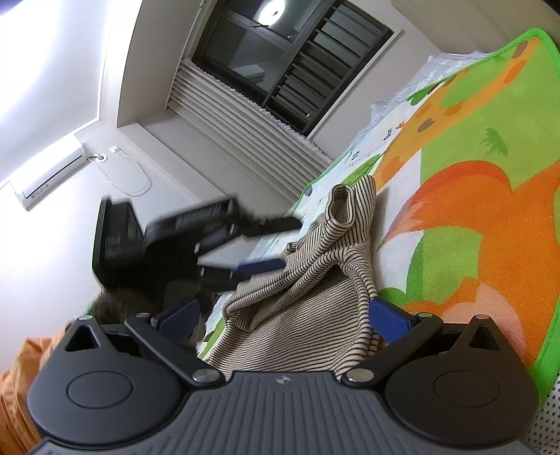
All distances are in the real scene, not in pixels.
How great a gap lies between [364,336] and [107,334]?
13.0 cm

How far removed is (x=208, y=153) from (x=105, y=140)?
1117 mm

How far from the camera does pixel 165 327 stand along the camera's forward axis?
3.50 inches

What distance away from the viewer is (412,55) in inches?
54.70

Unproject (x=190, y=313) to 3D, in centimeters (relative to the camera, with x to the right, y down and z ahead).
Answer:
(-4.3, 3.6, 11.2)

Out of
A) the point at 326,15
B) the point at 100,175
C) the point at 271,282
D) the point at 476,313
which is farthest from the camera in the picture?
the point at 100,175

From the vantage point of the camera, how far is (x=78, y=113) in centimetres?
177.4

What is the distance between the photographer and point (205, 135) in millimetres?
2599

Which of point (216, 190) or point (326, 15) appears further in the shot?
point (216, 190)

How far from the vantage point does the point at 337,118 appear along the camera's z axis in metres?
2.028

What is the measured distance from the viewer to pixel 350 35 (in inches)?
63.01

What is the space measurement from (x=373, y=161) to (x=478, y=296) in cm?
39.2

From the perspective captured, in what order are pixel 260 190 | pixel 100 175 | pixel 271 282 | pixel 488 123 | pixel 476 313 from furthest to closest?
1. pixel 260 190
2. pixel 100 175
3. pixel 271 282
4. pixel 488 123
5. pixel 476 313

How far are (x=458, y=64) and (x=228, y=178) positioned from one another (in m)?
2.311

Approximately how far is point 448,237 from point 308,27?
90.31 inches

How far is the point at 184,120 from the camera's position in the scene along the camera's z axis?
2588 millimetres

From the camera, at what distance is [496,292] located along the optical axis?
0.085 m

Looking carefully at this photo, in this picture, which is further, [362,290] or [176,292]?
[176,292]

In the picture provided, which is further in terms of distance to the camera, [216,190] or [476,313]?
[216,190]

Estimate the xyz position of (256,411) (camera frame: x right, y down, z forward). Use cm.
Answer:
(-0.6, 3.6, 4.4)

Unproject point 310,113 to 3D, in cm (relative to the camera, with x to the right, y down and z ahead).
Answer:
(25.2, -114.7, 221.9)

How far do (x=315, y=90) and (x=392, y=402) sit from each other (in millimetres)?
2429

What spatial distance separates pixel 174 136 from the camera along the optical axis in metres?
2.431
